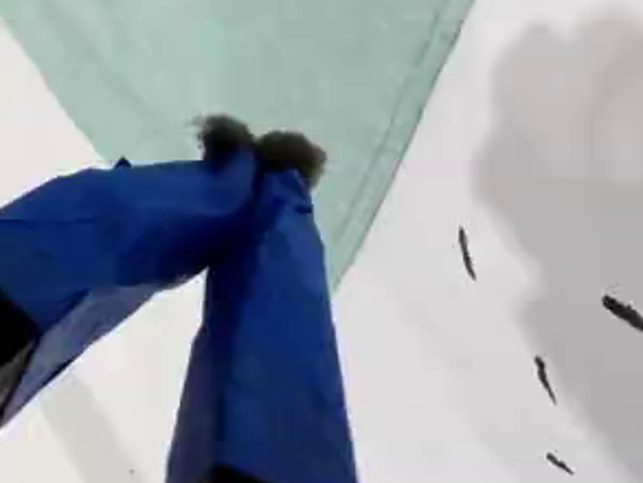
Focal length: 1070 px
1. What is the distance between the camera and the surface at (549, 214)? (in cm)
Maybe 22.8cm.
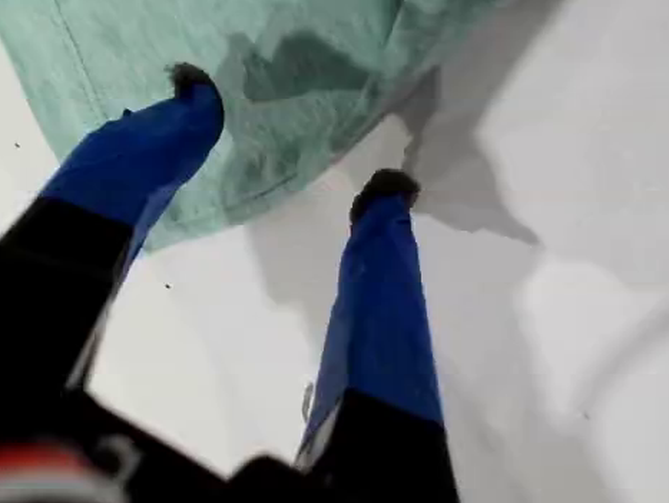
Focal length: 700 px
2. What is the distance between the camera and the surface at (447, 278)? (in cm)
Maybe 17.0cm.
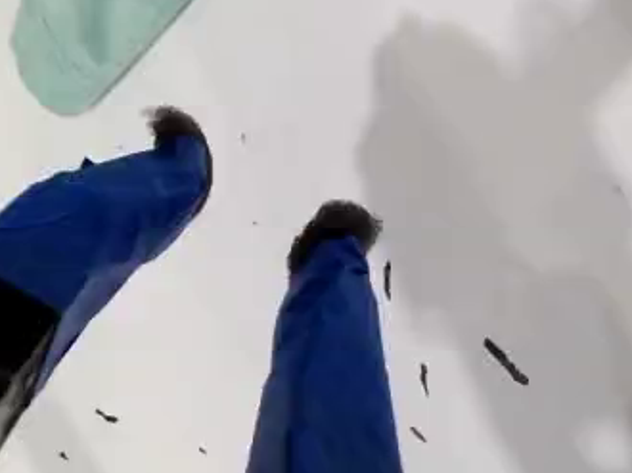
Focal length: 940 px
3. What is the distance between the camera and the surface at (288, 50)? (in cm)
Maybe 27.7cm.
